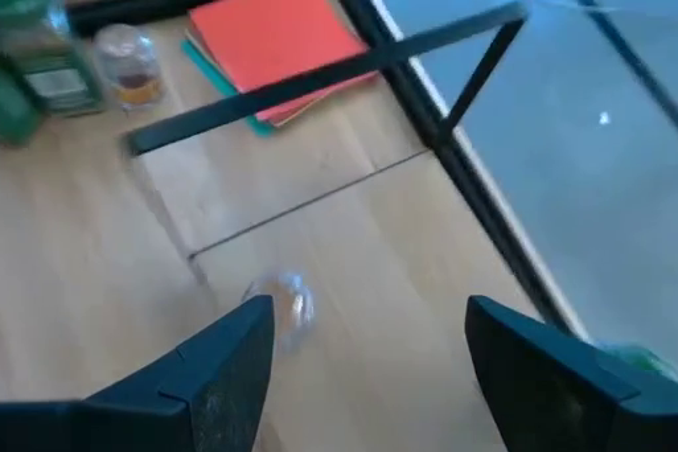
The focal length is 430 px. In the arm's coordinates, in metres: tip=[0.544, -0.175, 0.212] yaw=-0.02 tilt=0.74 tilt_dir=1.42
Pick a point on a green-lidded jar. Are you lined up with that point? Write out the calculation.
Green-lidded jar: at (37, 45)
Spot straight below the gripper: (314, 367)
Offset right in the image: about -0.196 m
Offset up in the image: about 0.203 m
Image right, in the arm's axes = (cos(yaw), sin(yaw)) = (cos(-0.02), sin(-0.02)) = (1.000, -0.020)
Image up, in the arm's axes = (-sin(yaw), cos(yaw)) = (0.020, 1.000)
Move = offset right * image right + offset up * image up = -0.196 * (1.000, -0.020) + 0.203 * (0.020, 1.000) = (-0.192, 0.207) m
New position = tip + move = (0.544, -0.175) + (-0.192, 0.207) = (0.352, 0.032) m
Distance to move = sqrt((-0.192)^2 + 0.207^2) = 0.282 m
Lined up (within 0.02 m)? 0.282 >= 0.02, so no
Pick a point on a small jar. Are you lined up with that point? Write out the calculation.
Small jar: at (128, 64)
Spot straight below the gripper: (314, 367)
Offset right in the image: about -0.149 m
Offset up in the image: about 0.222 m
Image right, in the arm's axes = (cos(yaw), sin(yaw)) = (cos(-0.02), sin(-0.02)) = (1.000, -0.020)
Image up, in the arm's axes = (-sin(yaw), cos(yaw)) = (0.020, 1.000)
Move = offset right * image right + offset up * image up = -0.149 * (1.000, -0.020) + 0.222 * (0.020, 1.000) = (-0.145, 0.225) m
New position = tip + move = (0.544, -0.175) + (-0.145, 0.225) = (0.399, 0.050) m
Distance to move = sqrt((-0.145)^2 + 0.225^2) = 0.268 m
Lined up (within 0.02 m)? 0.268 >= 0.02, so no
